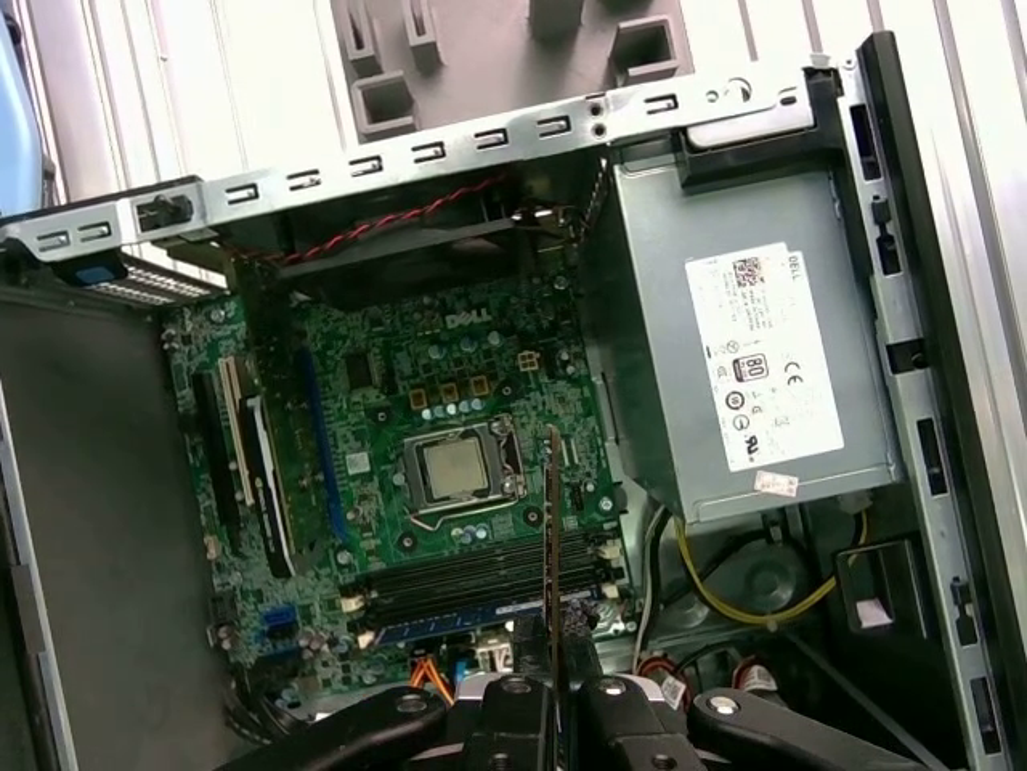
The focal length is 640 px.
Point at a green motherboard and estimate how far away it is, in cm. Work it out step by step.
Pixel: (369, 442)
Edges: (198, 493), (600, 429)
Apparent span = √((600 − 198)² + (493 − 429)²) = 407 px
Real span ≈ 24.1 cm
Depth = focal length × real span ÷ apparent span = 640 × 24.1 ÷ 407 = 37.9 cm
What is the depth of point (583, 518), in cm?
37.0
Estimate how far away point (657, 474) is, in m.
0.27
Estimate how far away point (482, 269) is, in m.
0.30
